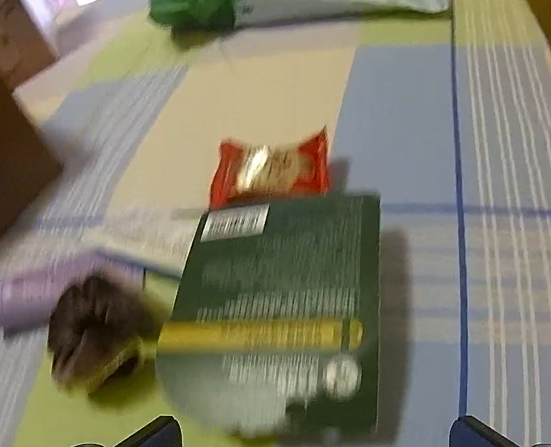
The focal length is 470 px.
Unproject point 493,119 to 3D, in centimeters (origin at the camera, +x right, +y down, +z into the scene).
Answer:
(13.6, -7.1, 27.6)

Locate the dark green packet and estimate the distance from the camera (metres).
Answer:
(286, 313), 0.187 metres

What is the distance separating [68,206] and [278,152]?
0.167m

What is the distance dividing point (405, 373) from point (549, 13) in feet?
1.977

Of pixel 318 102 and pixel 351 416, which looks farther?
pixel 318 102

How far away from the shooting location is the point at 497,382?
0.573ft

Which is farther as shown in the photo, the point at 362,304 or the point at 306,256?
the point at 306,256

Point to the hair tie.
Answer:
[93,328]

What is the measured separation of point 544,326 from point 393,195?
0.107 m

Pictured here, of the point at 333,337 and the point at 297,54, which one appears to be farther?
the point at 297,54

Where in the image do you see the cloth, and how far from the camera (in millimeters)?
(534, 249), 211 millimeters

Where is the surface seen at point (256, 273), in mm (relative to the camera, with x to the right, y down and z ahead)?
(-8, 21, 204)

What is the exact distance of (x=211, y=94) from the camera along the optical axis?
368 mm

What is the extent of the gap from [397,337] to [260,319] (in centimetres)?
6.2

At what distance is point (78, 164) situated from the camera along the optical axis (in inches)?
14.13

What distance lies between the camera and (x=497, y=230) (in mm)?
224

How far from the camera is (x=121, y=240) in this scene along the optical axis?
264mm

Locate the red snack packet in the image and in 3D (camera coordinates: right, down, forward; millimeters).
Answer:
(272, 170), at (-2, -29, 258)

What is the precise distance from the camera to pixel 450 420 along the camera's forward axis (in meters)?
0.170

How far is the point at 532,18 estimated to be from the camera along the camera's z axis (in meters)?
0.349

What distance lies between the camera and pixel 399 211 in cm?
24.7
